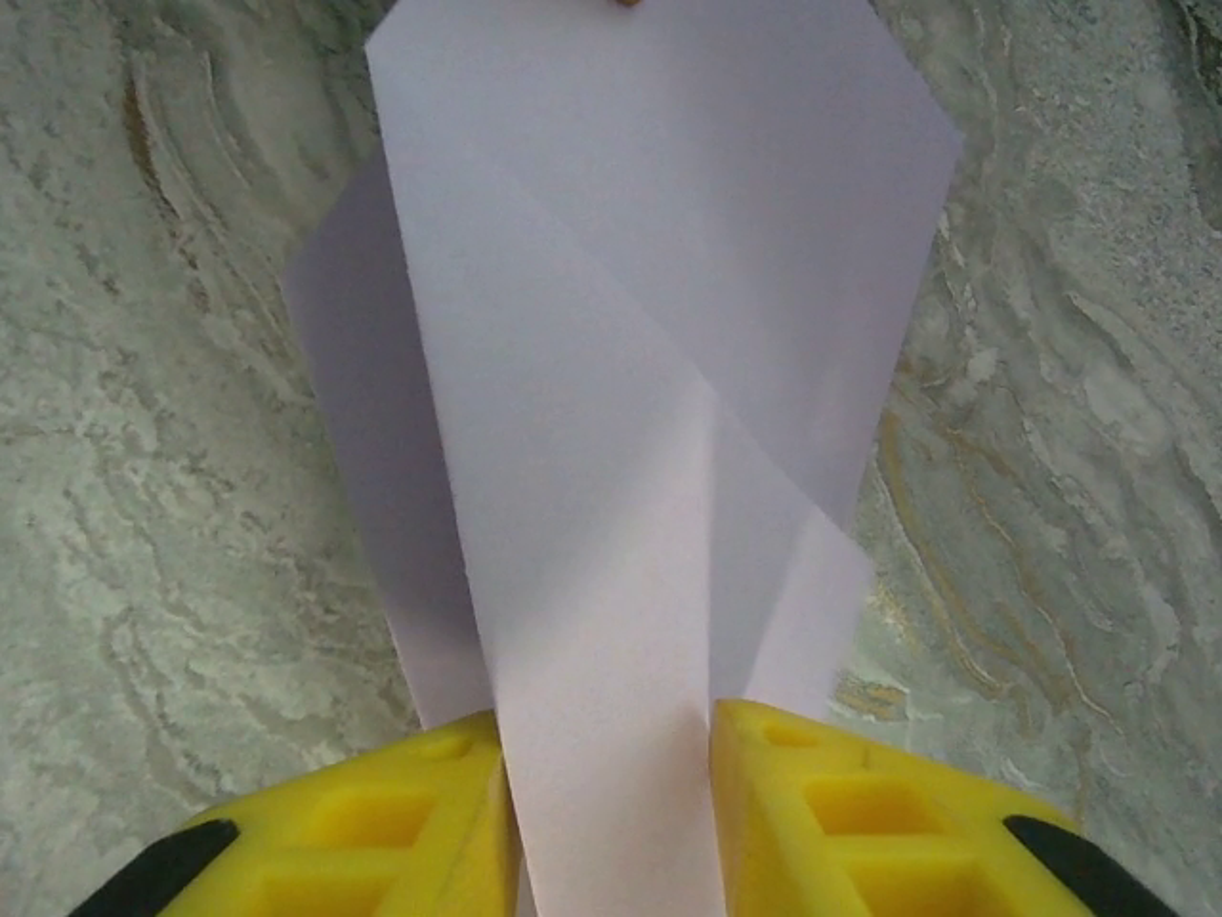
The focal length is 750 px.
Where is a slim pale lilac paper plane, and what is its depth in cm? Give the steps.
Position in the image: (659, 211)
Endpoints: (313, 377), (855, 489)
Span in pixels = √((855 - 313)² + (489 - 377)²) = 553 px
True span ≈ 9.1 cm
Depth = focal length · true span / span in pixels = 750 · 9.1 / 553 = 12.3 cm
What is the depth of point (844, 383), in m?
0.134
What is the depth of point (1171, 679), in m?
0.142
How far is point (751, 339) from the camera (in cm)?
12.7
